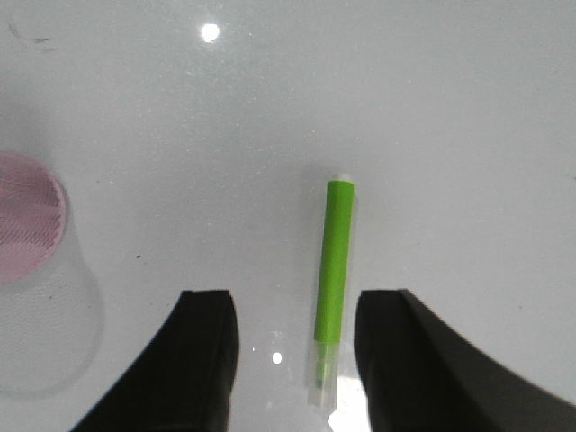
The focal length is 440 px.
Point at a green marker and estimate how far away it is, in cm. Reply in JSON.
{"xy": [340, 186], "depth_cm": 26.6}
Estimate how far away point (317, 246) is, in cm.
27.8
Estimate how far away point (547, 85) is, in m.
0.284
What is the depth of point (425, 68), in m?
0.289
